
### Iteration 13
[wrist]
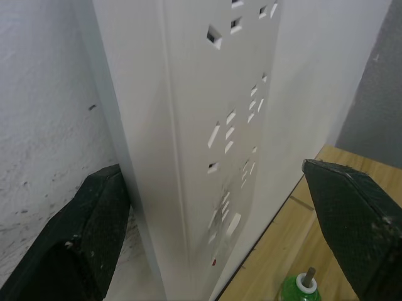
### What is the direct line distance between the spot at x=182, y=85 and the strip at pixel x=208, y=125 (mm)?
19 millimeters


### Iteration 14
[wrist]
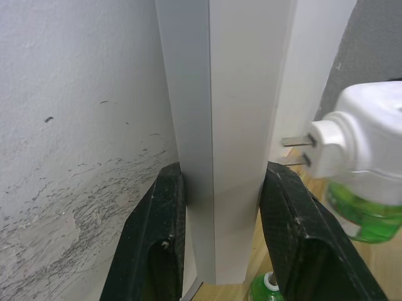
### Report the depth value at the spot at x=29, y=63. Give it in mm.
64 millimeters

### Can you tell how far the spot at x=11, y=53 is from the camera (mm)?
60 millimeters

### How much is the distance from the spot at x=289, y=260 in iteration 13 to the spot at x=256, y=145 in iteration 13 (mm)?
268 millimeters

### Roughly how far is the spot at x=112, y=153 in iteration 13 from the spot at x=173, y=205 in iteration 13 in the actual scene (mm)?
30 millimeters


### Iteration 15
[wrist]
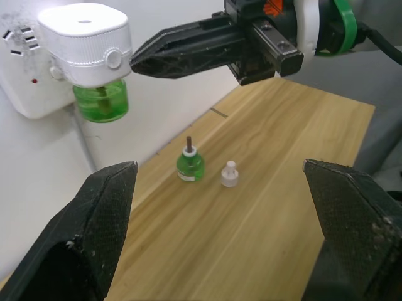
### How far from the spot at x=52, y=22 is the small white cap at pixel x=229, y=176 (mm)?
288 millimeters


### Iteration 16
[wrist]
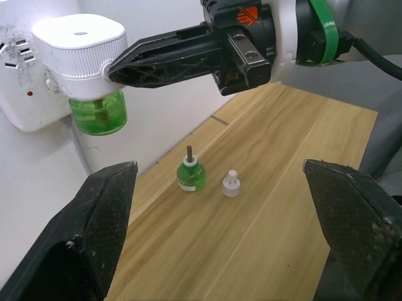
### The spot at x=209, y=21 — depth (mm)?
151 millimeters

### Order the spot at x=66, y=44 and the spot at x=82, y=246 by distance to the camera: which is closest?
The spot at x=82, y=246

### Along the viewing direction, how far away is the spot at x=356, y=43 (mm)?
153 millimeters

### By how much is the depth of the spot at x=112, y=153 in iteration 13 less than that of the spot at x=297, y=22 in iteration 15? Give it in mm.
66 millimeters


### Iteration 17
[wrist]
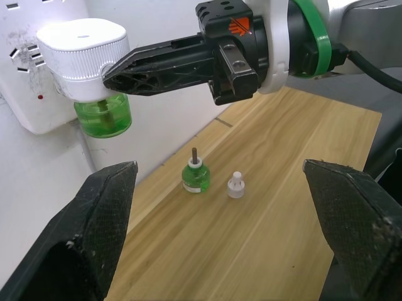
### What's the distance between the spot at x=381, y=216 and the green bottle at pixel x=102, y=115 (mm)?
186 millimeters

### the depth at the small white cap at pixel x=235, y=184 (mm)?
376 millimeters

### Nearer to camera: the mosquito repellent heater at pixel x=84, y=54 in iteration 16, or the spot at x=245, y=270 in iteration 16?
The mosquito repellent heater at pixel x=84, y=54 in iteration 16

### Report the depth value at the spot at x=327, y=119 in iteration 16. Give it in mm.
528 millimeters

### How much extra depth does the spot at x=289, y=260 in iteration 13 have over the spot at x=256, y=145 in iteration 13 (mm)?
199 millimeters

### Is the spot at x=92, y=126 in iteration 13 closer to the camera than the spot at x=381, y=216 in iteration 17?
No

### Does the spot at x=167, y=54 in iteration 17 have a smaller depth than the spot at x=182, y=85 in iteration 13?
No

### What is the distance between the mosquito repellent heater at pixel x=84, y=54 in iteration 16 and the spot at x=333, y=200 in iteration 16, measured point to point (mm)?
153 millimeters

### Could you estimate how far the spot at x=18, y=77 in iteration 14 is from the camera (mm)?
63 millimeters

